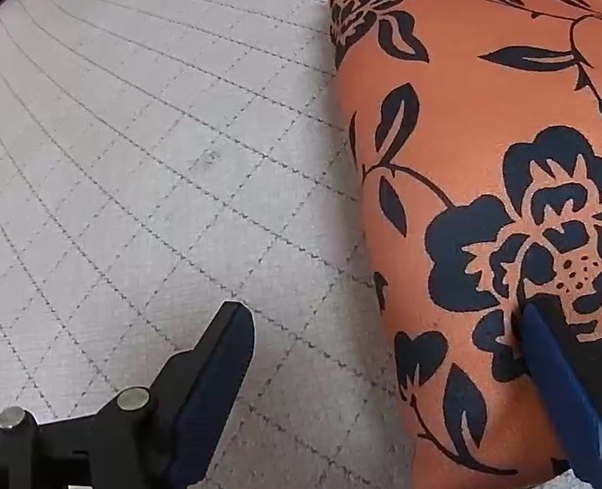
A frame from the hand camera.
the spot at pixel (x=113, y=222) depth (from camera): 9.4 in
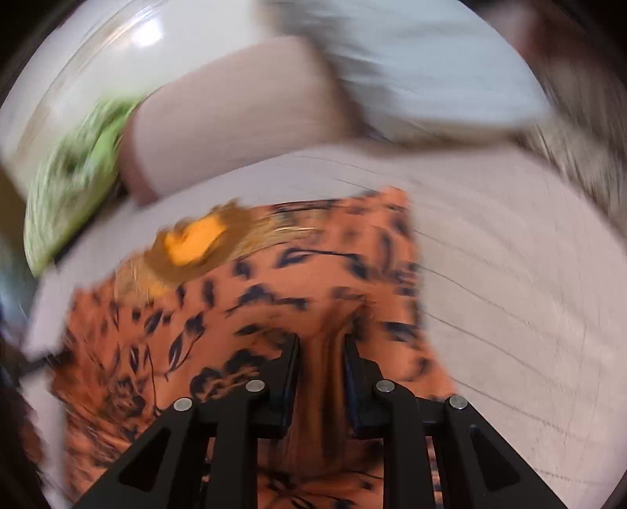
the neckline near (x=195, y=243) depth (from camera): 9.4 in
